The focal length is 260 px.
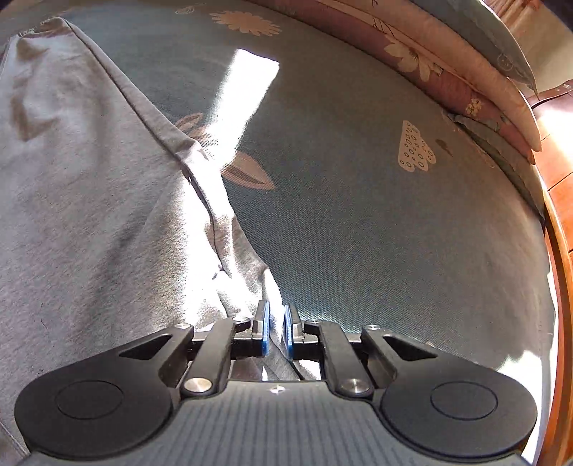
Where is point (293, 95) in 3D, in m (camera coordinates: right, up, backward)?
(0.019, 0.167, -0.264)

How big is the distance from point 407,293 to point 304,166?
0.450 feet

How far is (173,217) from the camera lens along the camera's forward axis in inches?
5.93

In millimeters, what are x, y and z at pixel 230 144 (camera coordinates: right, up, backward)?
(-38, 83, -207)

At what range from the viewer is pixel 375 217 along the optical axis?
0.223m

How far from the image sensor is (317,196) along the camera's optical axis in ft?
0.694

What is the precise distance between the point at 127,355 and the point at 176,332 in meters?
0.019

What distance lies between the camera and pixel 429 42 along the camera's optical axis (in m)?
0.407

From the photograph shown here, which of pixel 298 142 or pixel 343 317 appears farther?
pixel 298 142

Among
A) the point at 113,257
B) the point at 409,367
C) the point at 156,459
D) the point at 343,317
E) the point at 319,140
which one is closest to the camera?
the point at 156,459

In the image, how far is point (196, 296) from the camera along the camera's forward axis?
5.21 inches

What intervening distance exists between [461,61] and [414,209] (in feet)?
1.714

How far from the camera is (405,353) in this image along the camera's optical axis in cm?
7.2

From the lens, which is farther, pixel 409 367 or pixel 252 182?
pixel 252 182

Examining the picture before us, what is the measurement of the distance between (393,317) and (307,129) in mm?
187

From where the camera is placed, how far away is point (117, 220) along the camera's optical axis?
5.44 inches

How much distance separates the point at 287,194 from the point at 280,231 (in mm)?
33

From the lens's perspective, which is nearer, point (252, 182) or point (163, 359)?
point (163, 359)

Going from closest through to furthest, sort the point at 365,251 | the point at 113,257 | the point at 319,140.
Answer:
the point at 113,257, the point at 365,251, the point at 319,140

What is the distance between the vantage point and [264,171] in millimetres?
205

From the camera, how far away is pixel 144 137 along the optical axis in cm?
18.2

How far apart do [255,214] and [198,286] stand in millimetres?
72

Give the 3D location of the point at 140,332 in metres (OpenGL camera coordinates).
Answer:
(-0.067, -0.043, -0.116)
